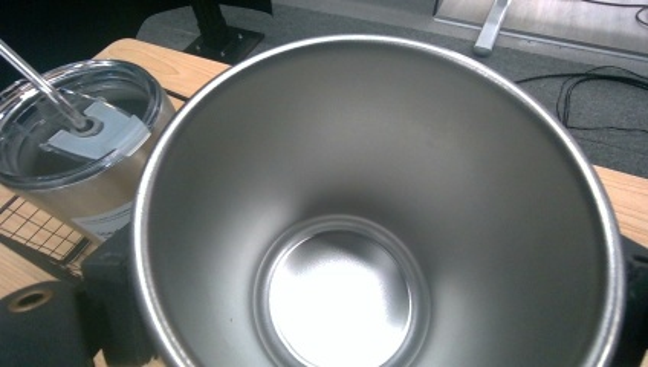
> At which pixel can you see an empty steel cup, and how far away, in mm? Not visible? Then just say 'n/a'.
[375, 207], 121 mm
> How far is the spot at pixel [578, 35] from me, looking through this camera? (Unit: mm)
1436 mm
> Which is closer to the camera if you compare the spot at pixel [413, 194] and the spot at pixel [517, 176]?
The spot at pixel [517, 176]
